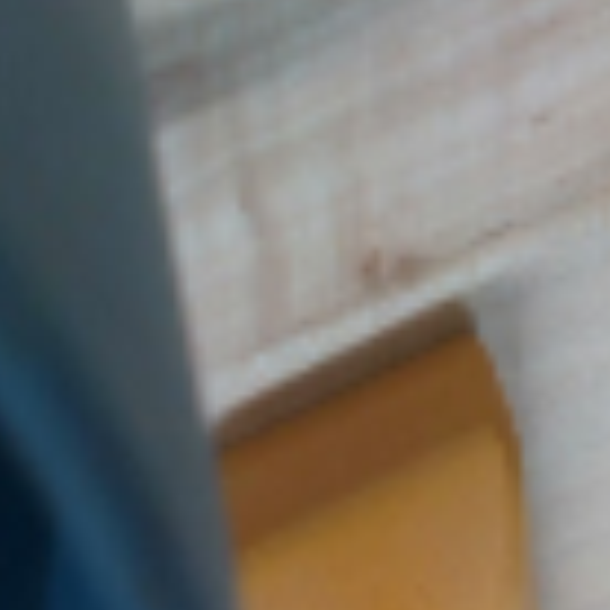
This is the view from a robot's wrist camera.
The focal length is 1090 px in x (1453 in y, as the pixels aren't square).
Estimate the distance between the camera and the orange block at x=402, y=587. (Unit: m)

0.153 meters

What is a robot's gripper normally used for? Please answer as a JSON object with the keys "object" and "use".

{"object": "robot gripper", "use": "grasping and holding objects"}

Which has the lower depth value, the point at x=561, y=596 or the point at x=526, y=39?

The point at x=526, y=39

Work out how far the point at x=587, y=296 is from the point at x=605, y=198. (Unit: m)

0.019 meters

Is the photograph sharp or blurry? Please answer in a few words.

It is quite blurry.

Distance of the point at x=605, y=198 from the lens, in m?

0.148 meters

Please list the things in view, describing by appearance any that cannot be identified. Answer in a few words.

Yellow-orange object, pale wood-grain surface, dark grey-blue shape

